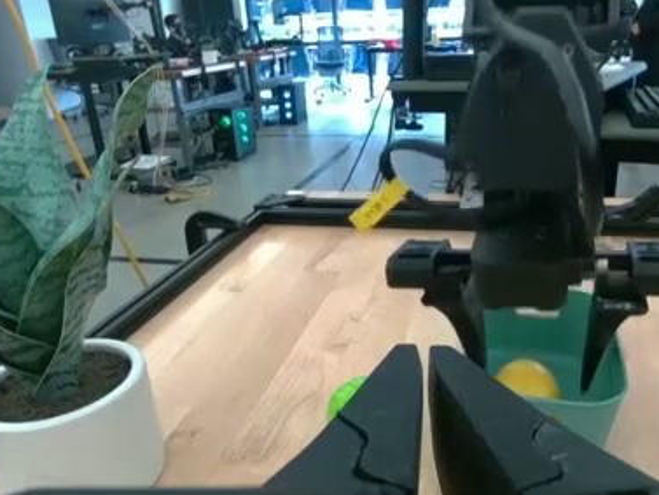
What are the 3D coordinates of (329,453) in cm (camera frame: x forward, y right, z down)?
(6.4, 0.0, 2.4)

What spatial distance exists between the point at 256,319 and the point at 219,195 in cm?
322.9

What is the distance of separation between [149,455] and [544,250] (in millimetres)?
268

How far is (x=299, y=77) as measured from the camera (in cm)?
485.1

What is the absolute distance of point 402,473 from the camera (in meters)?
0.060

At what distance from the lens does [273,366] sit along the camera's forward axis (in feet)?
1.529

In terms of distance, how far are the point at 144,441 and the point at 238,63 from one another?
456.9 cm

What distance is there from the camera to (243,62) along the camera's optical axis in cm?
465.9

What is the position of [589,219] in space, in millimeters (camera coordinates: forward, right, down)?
(263, 125, -14)

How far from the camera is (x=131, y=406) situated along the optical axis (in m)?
0.344

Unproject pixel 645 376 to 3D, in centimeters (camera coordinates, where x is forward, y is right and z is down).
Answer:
(40.9, 24.3, 9.9)

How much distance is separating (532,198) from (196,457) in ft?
0.869

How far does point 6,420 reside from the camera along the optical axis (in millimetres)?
333

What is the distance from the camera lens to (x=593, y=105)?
236 millimetres

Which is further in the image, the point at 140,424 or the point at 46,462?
the point at 140,424

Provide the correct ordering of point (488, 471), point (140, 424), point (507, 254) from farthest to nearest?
point (140, 424), point (507, 254), point (488, 471)

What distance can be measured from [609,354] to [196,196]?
12.026 ft

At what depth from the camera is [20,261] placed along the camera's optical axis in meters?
0.322

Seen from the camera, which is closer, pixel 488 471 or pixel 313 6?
pixel 488 471

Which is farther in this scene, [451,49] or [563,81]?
[451,49]

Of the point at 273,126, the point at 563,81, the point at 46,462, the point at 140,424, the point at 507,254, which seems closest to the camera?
the point at 563,81

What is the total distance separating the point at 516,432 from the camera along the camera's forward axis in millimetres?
68

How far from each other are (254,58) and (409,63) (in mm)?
3676
